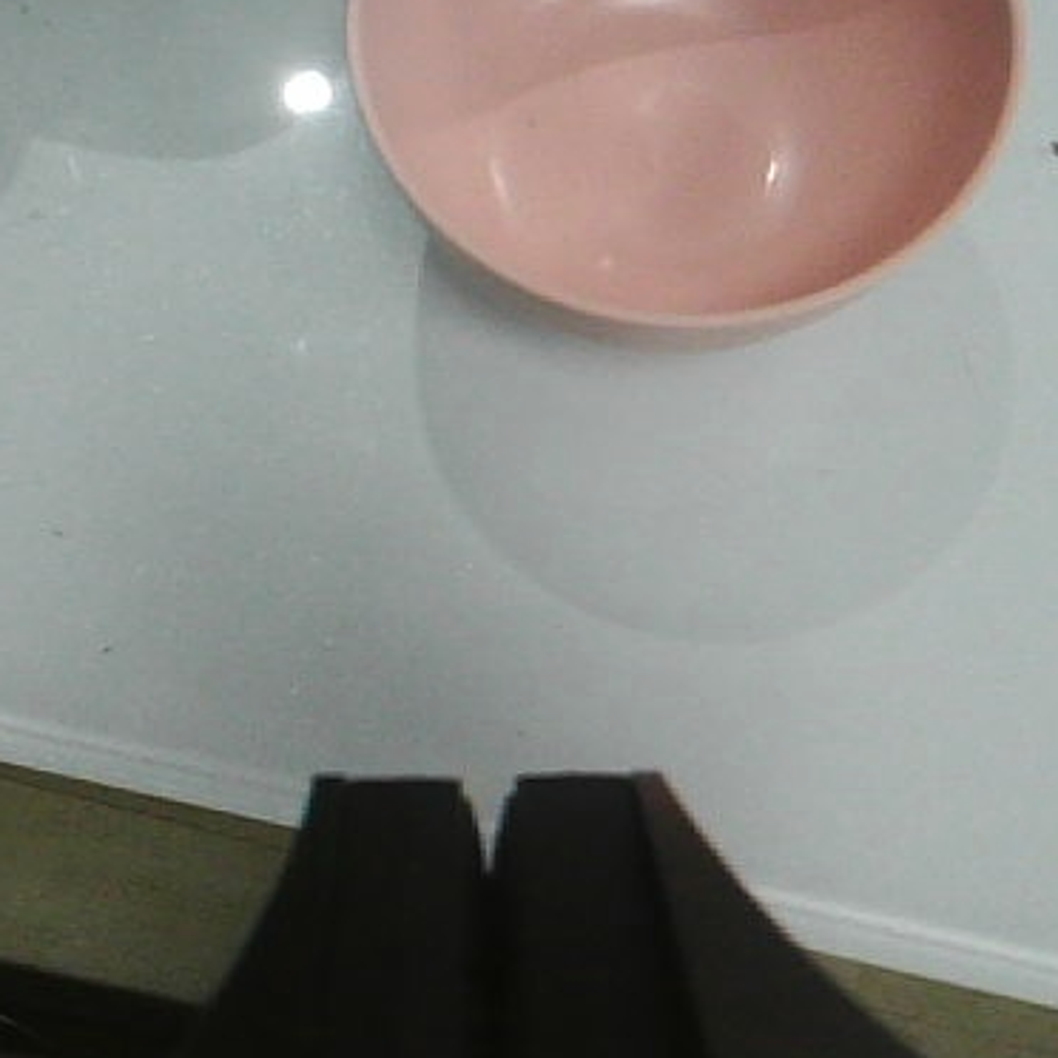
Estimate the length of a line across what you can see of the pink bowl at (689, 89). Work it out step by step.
Physical span ≈ 13.0 cm
Edge pixels: (359, 92), (1013, 92)
Apparent span = 1013 − 359 = 654 px
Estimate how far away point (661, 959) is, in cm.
8.7
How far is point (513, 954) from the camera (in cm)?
9.1
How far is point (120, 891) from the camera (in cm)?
97.4
